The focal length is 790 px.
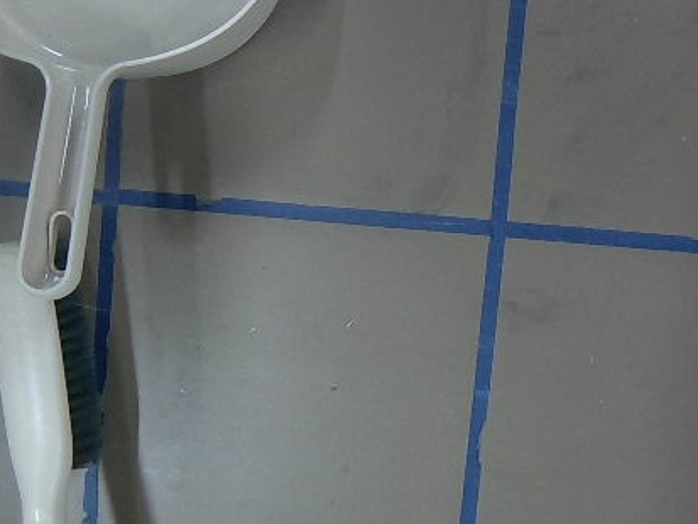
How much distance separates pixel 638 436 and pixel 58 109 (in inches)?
15.22

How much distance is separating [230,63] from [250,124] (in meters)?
0.04

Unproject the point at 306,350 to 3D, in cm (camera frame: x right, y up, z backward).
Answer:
(-2.7, -5.6, -49.7)

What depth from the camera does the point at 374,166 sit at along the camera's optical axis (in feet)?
1.61

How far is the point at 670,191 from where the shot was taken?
1.539ft

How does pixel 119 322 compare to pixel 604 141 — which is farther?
pixel 119 322

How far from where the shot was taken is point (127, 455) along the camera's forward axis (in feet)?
1.68

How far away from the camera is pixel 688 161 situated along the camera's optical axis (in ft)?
1.53

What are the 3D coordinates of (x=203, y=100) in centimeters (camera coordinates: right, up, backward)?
(-9.0, 10.0, -50.3)

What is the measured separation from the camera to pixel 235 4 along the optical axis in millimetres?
496

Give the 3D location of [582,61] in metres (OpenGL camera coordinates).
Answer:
(0.141, 0.121, -0.475)

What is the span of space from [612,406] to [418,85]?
0.23 metres

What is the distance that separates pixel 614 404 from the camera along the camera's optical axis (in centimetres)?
47.4

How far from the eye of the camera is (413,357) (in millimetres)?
489

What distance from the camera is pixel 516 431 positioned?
482mm

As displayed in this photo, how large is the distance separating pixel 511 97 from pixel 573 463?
23.0 cm

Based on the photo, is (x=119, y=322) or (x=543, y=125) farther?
(x=119, y=322)

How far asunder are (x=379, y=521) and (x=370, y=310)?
13.6cm

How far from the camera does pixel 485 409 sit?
484mm

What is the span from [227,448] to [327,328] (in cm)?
10.1
